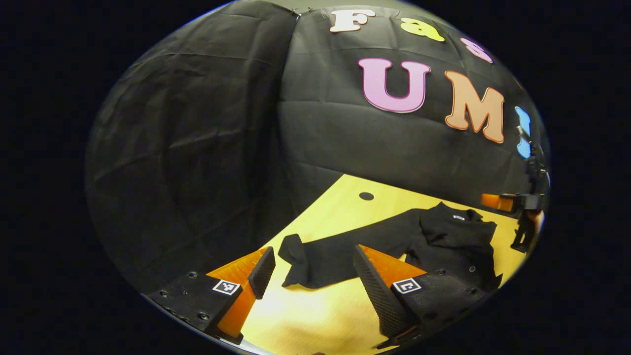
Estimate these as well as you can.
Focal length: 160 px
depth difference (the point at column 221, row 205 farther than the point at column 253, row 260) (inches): 16.1
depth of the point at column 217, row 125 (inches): 16.8
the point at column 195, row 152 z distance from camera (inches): 15.0
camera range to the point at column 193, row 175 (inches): 15.3
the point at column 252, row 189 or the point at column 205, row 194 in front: point at column 205, row 194
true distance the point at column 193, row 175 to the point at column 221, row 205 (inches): 7.0
